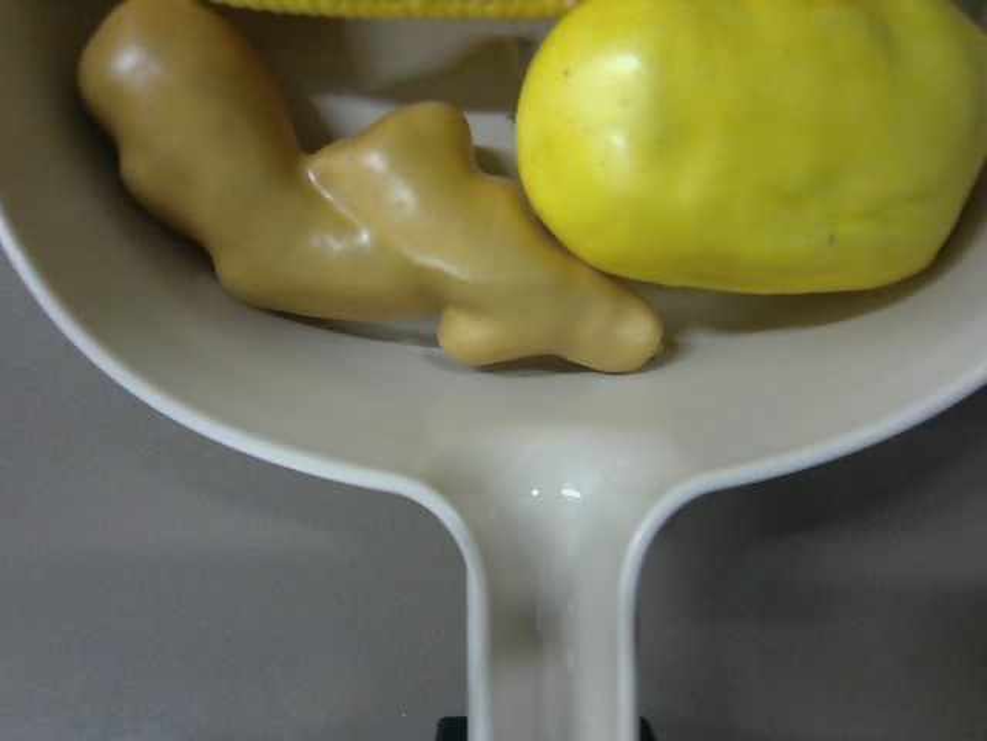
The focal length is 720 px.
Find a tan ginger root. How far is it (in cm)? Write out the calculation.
Location: (386, 224)
Edge pixels: (82, 93), (660, 333)
Apparent size = √((660 - 82)² + (333 - 93)²) = 626 px
Physical size ≈ 13.5 cm
Depth = focal length · physical size / apparent size = 720 · 13.5 / 626 = 15.5 cm
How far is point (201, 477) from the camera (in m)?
0.185
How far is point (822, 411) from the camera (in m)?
0.141
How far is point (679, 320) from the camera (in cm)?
17.7
